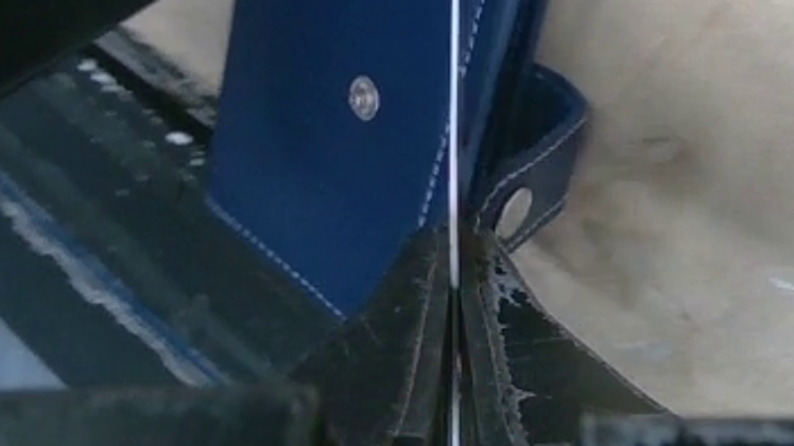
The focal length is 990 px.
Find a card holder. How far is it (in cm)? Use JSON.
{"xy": [329, 173], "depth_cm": 20.9}
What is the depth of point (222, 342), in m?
0.270
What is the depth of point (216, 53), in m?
0.255
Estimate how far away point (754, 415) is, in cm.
18.9
